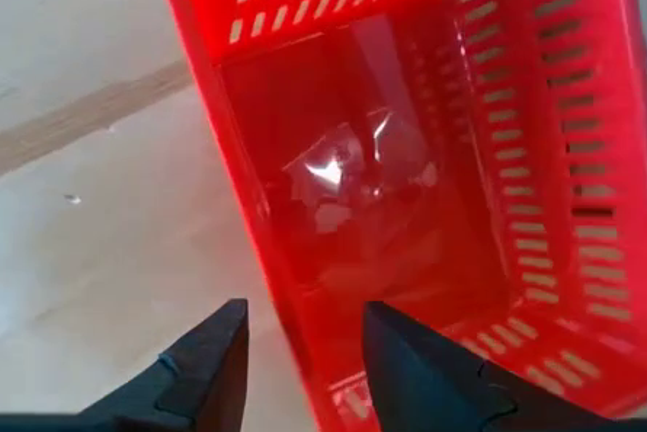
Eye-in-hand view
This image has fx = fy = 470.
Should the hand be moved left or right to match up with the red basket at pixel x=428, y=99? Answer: right
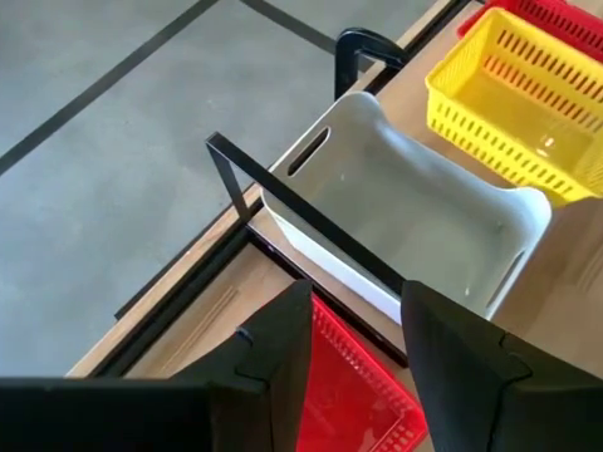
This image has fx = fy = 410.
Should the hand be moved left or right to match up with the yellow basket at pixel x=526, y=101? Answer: right
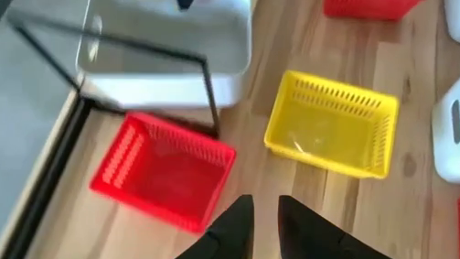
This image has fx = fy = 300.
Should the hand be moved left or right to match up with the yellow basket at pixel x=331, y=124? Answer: right
